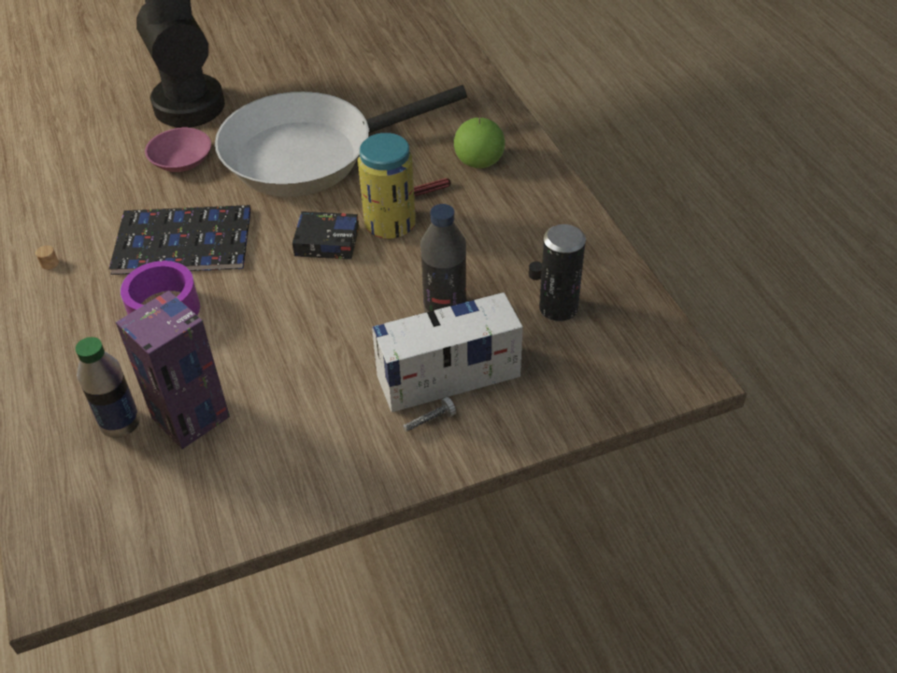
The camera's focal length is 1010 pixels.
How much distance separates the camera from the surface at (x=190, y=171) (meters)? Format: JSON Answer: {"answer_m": 1.60}
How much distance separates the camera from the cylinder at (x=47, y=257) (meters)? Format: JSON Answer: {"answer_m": 1.44}
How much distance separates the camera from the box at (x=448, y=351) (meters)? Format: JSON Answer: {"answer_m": 1.22}
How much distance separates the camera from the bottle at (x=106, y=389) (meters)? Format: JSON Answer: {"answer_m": 1.18}
